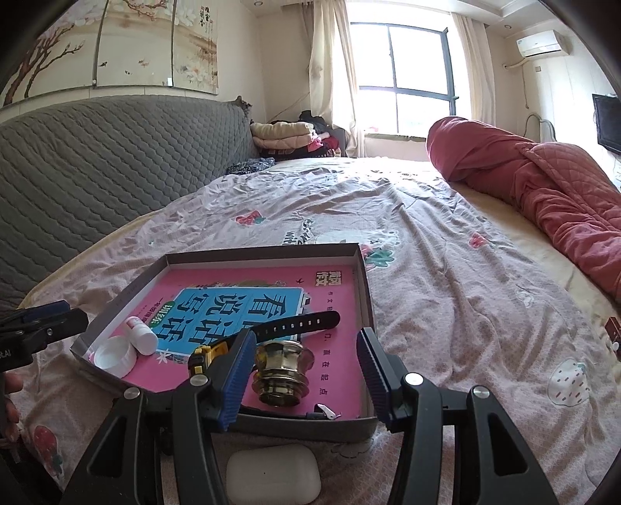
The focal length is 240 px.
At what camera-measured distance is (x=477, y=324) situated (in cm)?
18.9

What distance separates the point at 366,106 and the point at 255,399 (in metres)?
3.600

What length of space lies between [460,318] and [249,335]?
20.5 cm

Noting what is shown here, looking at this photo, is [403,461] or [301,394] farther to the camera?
[301,394]

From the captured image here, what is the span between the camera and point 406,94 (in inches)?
97.67

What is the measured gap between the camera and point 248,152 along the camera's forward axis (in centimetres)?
160.0

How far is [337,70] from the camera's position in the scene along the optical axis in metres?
1.914

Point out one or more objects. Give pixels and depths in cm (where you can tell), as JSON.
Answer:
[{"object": "brass knob", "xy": [281, 371], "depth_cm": 13.4}, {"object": "grey quilted headboard", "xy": [97, 163]}, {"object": "white earbud case", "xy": [274, 474], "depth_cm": 10.1}, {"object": "rolled red quilt", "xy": [543, 194]}]

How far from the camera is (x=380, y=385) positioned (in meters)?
0.078

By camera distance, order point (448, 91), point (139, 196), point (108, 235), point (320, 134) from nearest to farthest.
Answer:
point (108, 235) → point (139, 196) → point (320, 134) → point (448, 91)

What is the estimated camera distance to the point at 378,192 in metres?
0.608

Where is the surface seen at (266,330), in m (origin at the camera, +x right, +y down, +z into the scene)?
(-0.035, 0.049, 0.195)

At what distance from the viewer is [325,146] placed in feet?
5.961

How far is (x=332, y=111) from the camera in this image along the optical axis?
2174mm

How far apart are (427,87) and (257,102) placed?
94.93 inches

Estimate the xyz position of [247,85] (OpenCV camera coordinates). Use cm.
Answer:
(-62.9, -192.5, 184.4)

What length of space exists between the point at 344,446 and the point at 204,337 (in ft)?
0.529

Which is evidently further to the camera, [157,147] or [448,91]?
[448,91]
